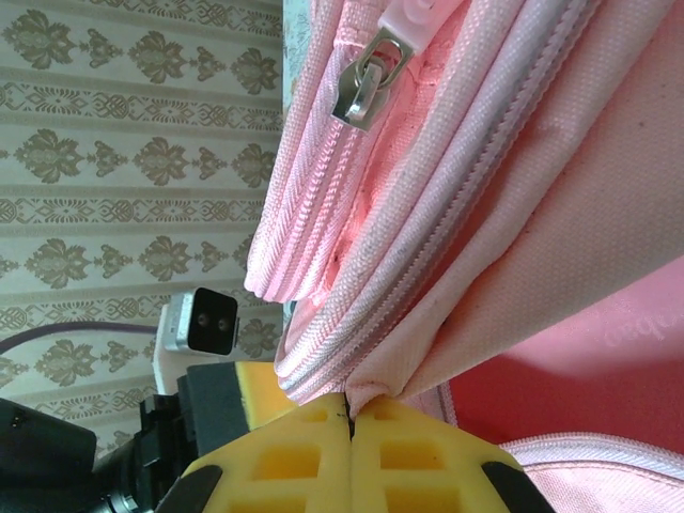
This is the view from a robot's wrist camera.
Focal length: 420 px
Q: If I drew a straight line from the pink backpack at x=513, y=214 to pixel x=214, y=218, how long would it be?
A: 60.3 centimeters
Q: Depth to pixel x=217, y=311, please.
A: 28.2 centimeters
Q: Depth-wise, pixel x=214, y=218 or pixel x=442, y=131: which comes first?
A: pixel x=442, y=131
